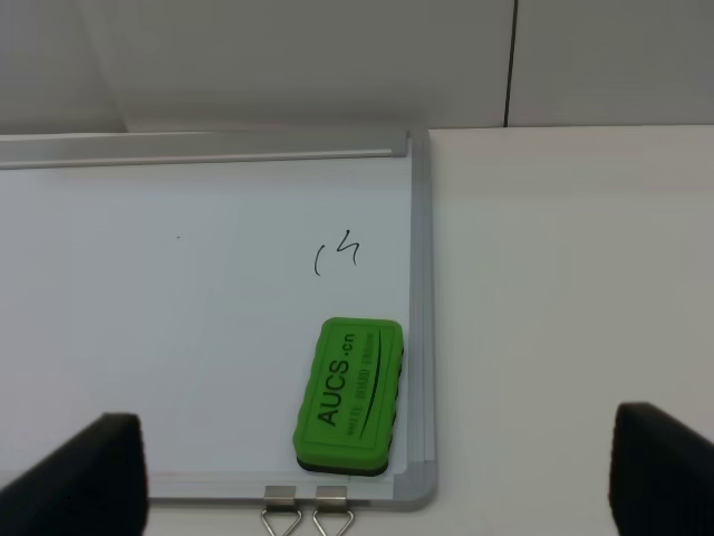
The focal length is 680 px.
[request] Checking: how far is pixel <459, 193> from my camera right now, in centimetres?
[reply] Estimated at 60.1 cm.
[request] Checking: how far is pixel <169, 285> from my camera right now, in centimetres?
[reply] Estimated at 53.8 cm.
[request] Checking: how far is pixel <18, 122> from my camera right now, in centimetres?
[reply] Estimated at 73.6 cm.
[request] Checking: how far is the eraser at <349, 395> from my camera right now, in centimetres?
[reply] Estimated at 41.9 cm.
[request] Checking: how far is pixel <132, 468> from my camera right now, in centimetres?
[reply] Estimated at 11.3 cm.
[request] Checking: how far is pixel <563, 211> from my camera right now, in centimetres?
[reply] Estimated at 57.2 cm.
